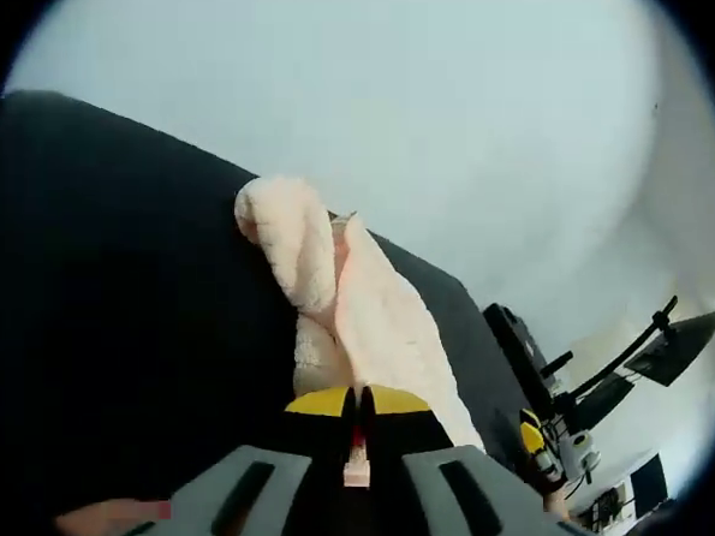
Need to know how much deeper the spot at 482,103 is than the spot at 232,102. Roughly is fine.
approx. 10 cm
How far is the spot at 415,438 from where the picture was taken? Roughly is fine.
approx. 7 cm
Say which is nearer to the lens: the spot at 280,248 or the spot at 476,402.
the spot at 280,248
